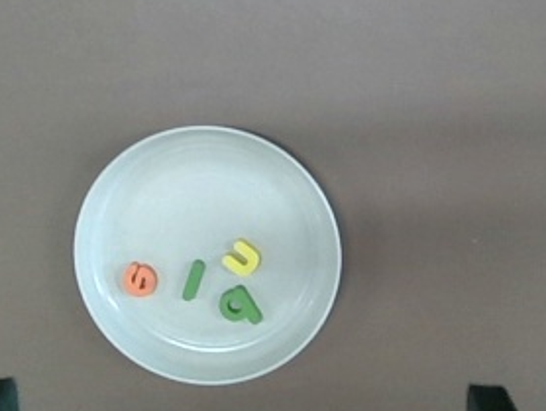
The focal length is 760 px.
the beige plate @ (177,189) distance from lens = 58 centimeters
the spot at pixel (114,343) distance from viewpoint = 59 centimeters
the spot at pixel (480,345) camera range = 60 centimeters
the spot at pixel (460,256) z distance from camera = 58 centimeters
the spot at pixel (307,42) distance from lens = 55 centimeters
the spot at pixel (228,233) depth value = 59 centimeters
